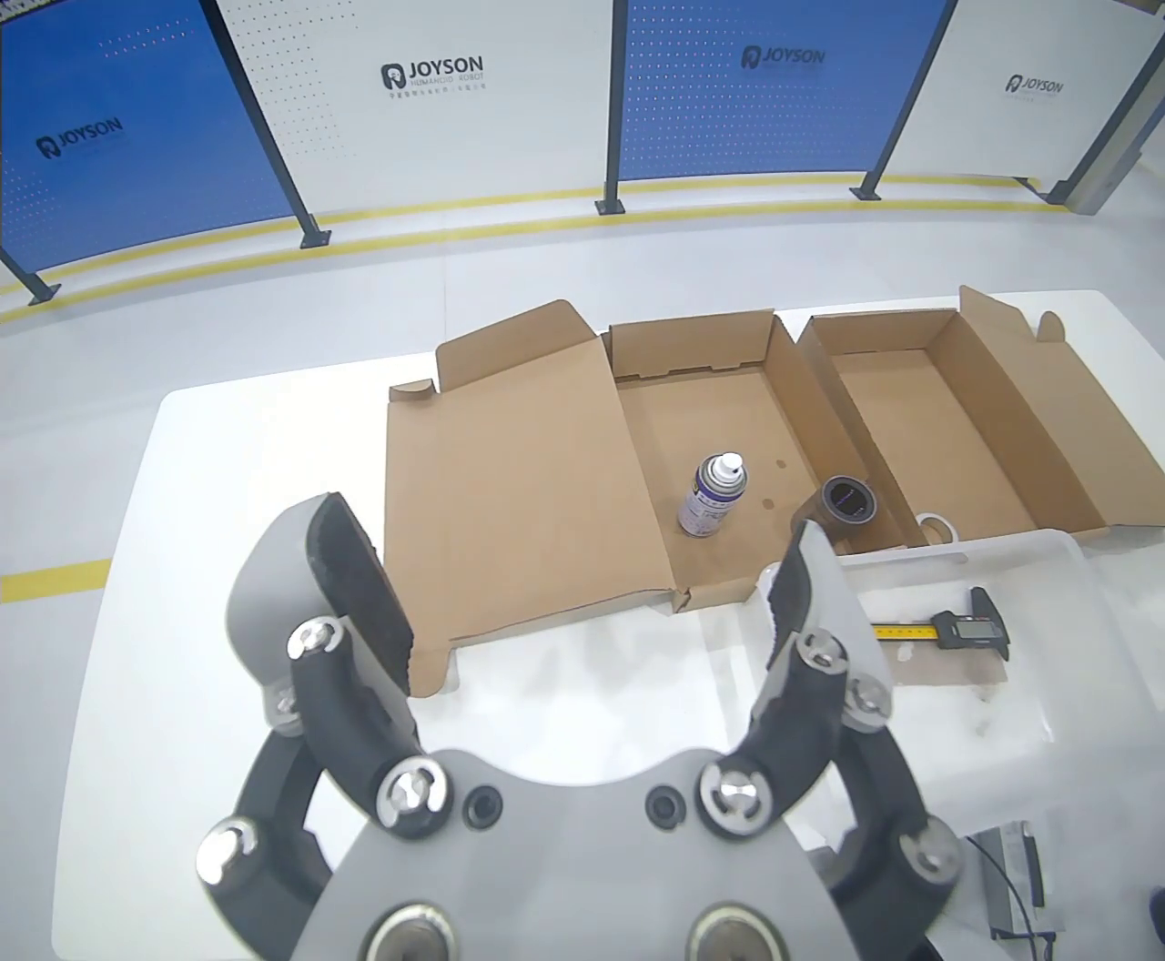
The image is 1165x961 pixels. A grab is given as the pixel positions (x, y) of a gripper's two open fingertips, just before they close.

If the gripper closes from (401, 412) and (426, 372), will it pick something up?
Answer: Yes

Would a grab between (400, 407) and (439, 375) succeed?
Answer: No

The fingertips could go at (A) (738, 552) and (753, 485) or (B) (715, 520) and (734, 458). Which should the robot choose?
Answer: B

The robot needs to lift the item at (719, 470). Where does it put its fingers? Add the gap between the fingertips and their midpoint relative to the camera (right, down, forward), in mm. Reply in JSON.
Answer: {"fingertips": [[669, 471], [769, 497]], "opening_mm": 89, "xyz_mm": [131, -12, 387]}

